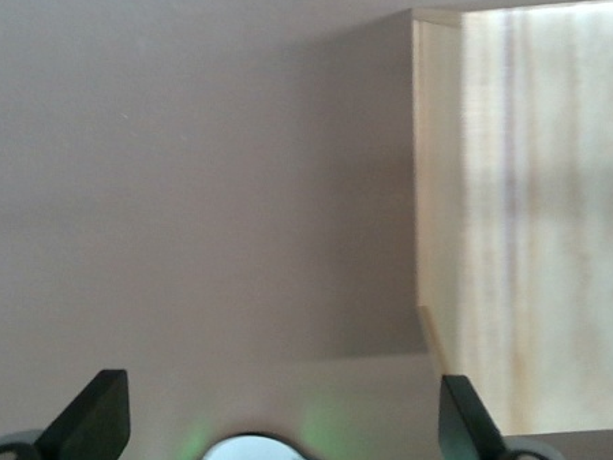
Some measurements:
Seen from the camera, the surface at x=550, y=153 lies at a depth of 0.351 meters.
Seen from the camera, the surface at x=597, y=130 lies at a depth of 0.343 meters.
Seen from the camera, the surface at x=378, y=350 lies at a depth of 0.677 meters.
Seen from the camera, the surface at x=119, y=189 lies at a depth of 0.603 meters.
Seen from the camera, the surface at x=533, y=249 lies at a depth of 0.380 meters.
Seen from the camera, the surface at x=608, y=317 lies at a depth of 0.401 meters.
